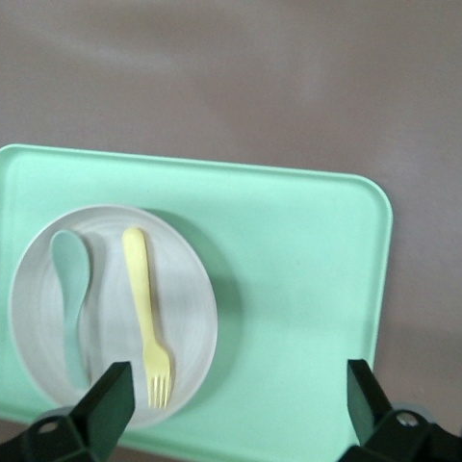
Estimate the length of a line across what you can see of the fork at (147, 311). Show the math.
Actual size ≈ 16.2 cm
Edge pixels: (134, 227), (163, 407)
Apparent size = √((163 - 134)² + (407 - 227)²) = 182 px
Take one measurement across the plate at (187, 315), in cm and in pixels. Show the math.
Actual size ≈ 19.4 cm
Edge pixels: (12, 281), (215, 341)
Apparent size = √((215 - 12)² + (341 - 281)²) = 212 px
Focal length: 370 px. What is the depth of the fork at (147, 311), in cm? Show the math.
Depth = focal length · actual size / apparent size = 370 · 16.2 / 182 = 32.9 cm
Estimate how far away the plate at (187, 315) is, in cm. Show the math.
Depth = focal length · actual size / apparent size = 370 · 19.4 / 212 = 33.9 cm
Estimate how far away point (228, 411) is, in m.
0.331
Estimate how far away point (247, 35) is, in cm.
31.9
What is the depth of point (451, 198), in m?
0.298
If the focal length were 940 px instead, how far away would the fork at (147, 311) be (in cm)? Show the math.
Depth = focal length · actual size / apparent size = 940 · 16.2 / 182 = 83.7 cm
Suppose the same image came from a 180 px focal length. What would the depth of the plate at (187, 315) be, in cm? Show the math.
Depth = focal length · actual size / apparent size = 180 · 19.4 / 212 = 16.5 cm
